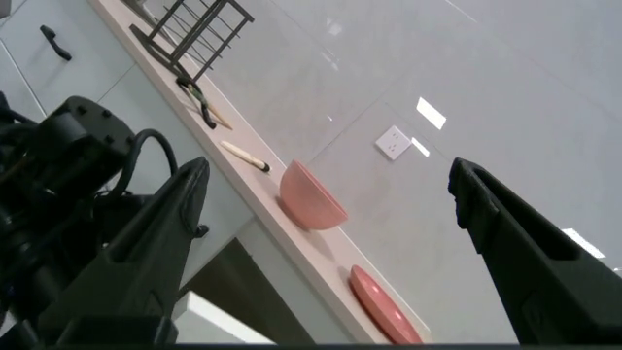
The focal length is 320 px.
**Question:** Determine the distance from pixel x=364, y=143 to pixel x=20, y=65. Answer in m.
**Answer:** roughly 0.914 m

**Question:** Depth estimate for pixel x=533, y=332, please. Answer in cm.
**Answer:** About 7.8 cm.

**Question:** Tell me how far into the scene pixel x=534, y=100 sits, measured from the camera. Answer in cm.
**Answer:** 93.5 cm from the camera.

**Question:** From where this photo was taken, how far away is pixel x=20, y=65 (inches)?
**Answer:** The camera is 28.0 in from pixel x=20, y=65.

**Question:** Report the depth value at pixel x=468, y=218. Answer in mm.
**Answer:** I'd estimate 109 mm.

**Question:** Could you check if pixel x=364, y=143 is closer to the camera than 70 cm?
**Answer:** nope

